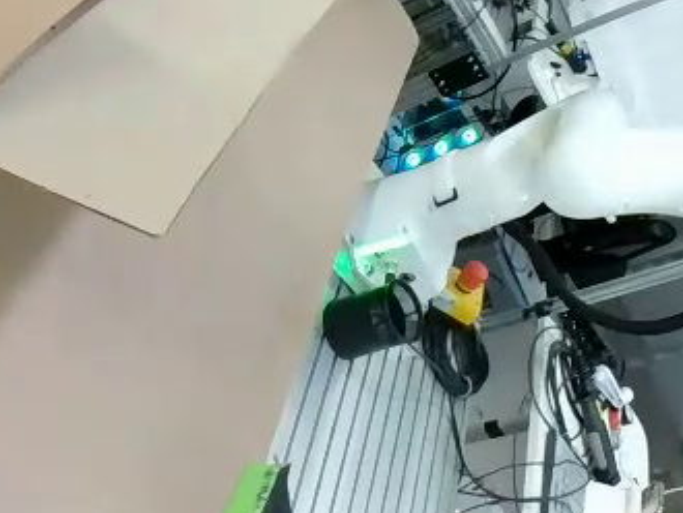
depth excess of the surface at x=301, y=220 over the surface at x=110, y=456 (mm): 255
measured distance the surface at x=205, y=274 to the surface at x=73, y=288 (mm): 130
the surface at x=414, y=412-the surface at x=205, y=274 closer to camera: surface at x=205, y=274
